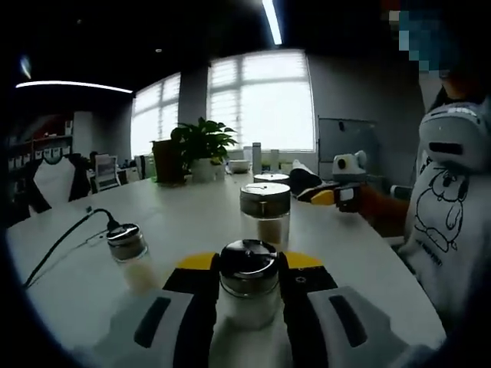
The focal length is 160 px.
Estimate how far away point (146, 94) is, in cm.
292.6
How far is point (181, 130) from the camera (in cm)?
83.8
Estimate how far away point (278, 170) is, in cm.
116.9
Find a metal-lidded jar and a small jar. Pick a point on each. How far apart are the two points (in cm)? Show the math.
Metal-lidded jar: pixel (249, 260), depth ≈ 10.4 cm
Small jar: pixel (265, 201), depth ≈ 15.2 cm
Offset in the image plane ≈ 4.0 cm
Depth offset = 15.2 - 10.4 = 4.8 cm
Total distance = sqrt(offset in the image plane^2 + depth offset^2) = sqrt(4.0^2 + 4.8^2) = 6.2 cm
